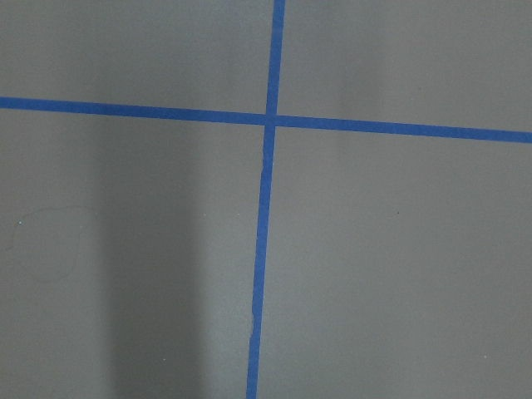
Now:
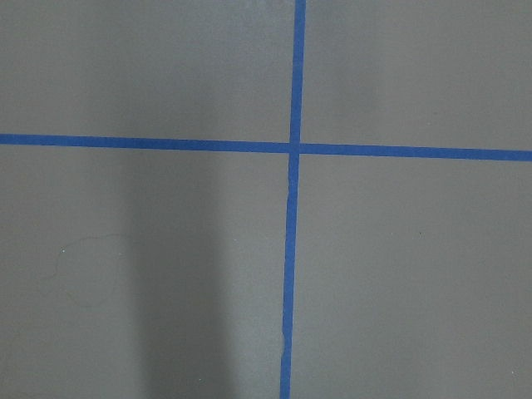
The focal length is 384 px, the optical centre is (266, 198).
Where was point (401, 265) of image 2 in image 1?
[378, 247]
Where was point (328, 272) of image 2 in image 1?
[302, 251]
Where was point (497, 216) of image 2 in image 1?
[480, 199]
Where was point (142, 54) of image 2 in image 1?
[112, 14]
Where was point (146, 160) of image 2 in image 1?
[114, 127]
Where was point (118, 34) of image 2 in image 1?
out of view
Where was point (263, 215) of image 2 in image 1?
[236, 190]
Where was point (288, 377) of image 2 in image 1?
[257, 359]
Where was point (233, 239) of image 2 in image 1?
[204, 214]
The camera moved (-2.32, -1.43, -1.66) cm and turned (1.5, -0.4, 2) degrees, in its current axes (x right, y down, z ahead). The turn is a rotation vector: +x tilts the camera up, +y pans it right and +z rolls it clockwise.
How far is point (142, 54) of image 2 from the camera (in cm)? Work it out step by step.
Match in image 1: (112, 14)
Lens distortion: small
With the camera's turn undone = (112, 14) rotated by (-1.5, 0.4, -2) degrees = (111, 32)
Shift in x = 111 - 142 = -31 px
Pixels from centre = 111 - 266 = -155 px
Depth = (focal length * move right - pixels from centre * move ahead) / shift = (384 * (-2.32) - (-155) * (-1.66)) / (-31) = (-890.88 - 257.3) / (-31) = -1148.18 / (-31) = 37.0 cm
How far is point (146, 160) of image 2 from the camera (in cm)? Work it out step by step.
Match in image 1: (114, 127)
Lens distortion: small
With the camera's turn undone = (114, 127) rotated by (-1.5, 0.4, -2) degrees = (116, 143)
Shift in x = 116 - 146 = -30 px
Pixels from centre = 116 - 266 = -150 px
Depth = (focal length * move right - pixels from centre * move ahead) / shift = (384 * (-2.32) - (-150) * (-1.66)) / (-30) = (-890.88 - 249) / (-30) = -1139.88 / (-30) = 38.0 cm
